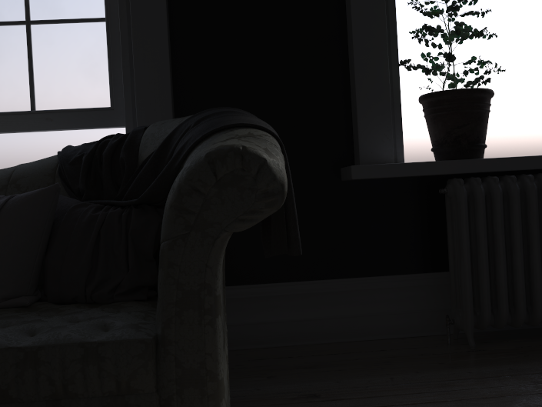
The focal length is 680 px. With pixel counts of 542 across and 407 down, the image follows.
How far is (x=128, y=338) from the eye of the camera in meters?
1.90

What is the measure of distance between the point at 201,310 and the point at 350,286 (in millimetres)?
1820

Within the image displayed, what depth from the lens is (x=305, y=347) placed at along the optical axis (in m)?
3.50

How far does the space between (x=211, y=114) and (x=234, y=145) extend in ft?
1.97

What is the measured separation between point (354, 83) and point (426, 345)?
137cm

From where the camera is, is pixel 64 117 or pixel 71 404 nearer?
pixel 71 404

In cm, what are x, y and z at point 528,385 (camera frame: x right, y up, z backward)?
(100, -70, -265)

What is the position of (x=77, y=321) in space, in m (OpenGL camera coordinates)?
(-0.60, -0.37, -2.13)

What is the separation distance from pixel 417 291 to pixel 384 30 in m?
1.37

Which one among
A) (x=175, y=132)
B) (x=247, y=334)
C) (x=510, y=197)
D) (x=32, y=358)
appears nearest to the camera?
(x=32, y=358)

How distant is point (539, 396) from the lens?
2505 millimetres

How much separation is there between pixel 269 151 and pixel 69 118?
1.79 meters

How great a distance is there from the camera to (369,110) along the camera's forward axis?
347 centimetres

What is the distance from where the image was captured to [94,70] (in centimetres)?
348

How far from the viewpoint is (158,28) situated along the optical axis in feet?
11.1

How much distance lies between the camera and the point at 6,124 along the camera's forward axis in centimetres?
343

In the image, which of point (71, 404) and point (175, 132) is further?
point (175, 132)

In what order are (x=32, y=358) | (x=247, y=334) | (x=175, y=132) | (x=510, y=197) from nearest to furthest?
(x=32, y=358) < (x=175, y=132) < (x=510, y=197) < (x=247, y=334)

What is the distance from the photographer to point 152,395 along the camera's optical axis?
1904 mm

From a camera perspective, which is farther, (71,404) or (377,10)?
(377,10)

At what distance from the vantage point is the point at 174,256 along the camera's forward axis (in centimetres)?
189

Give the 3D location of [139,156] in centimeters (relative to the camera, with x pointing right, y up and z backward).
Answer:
(-52, 19, -271)

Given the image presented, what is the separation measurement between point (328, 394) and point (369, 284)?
1020 millimetres
